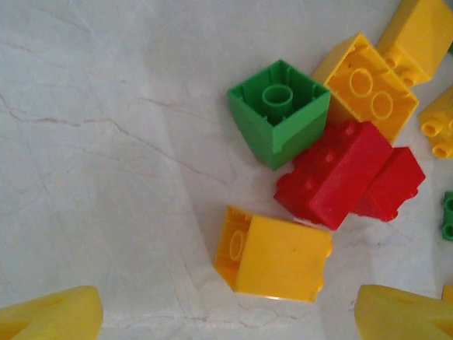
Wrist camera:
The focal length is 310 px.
The yellow brick at (281, 257) sideways from the fingers: how far?
2.2 cm right

How far forward along the tool axis does the yellow brick at (281, 257) sit relative to the gripper's fingertips?
approx. 3.0 cm

